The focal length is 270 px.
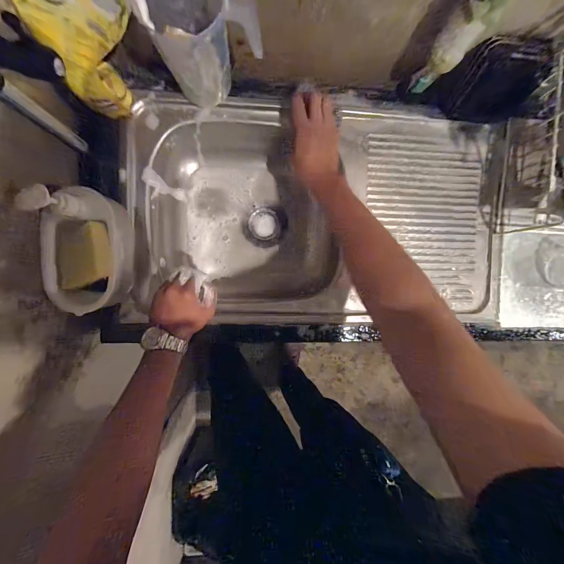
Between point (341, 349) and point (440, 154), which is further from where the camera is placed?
point (341, 349)

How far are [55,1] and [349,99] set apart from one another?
1.497ft

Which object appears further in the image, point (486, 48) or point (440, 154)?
point (440, 154)

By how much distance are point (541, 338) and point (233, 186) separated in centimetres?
73.9

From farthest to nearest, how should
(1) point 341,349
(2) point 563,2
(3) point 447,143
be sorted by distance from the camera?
1. (1) point 341,349
2. (3) point 447,143
3. (2) point 563,2

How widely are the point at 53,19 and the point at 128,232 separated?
0.297m

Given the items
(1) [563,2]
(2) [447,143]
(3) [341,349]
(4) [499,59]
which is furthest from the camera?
(3) [341,349]

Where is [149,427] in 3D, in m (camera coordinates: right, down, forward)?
(-0.192, 0.211, 0.390)

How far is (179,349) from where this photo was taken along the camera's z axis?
456 mm

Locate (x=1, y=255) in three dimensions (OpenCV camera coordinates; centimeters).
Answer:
(-37.1, -3.5, 35.5)

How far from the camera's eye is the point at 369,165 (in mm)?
527

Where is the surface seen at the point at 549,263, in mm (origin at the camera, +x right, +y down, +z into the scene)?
(557, -40, 551)

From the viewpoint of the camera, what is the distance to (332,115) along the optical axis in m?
0.459

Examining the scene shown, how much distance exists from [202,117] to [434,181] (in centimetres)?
47.2

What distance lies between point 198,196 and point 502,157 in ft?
2.118

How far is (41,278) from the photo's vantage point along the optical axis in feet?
1.376

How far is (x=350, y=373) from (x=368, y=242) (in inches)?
49.82

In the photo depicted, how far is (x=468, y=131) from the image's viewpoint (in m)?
0.531

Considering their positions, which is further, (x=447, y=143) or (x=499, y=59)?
(x=447, y=143)

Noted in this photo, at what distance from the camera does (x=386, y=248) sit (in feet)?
1.275

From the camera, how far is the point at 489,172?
55.5 cm

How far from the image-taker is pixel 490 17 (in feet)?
1.153

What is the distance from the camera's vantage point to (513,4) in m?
0.342
